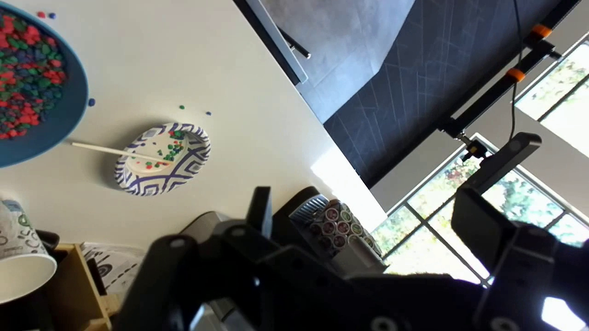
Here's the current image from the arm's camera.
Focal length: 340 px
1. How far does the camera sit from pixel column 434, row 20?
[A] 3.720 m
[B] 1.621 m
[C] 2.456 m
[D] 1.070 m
C
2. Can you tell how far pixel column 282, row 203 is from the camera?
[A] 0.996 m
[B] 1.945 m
A
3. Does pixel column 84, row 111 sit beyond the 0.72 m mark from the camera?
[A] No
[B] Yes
A
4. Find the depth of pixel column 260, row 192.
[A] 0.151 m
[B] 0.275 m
A
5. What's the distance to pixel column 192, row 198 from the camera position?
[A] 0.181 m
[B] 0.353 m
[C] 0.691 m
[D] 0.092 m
C
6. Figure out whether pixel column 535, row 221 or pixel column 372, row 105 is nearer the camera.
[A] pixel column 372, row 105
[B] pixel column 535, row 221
A
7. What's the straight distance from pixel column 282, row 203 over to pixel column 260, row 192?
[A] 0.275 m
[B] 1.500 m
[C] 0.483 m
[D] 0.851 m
D
